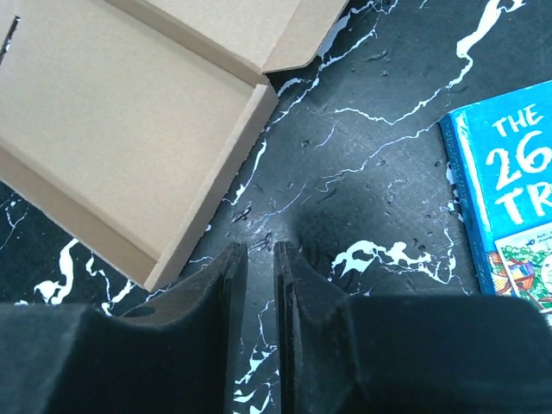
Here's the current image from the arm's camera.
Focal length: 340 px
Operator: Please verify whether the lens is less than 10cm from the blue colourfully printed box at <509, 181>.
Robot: no
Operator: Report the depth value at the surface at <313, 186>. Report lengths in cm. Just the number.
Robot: 19.7
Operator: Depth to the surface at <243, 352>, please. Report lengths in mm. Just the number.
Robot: 215
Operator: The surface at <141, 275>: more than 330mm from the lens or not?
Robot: no
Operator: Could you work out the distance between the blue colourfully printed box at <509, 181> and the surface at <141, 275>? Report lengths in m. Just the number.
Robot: 0.198
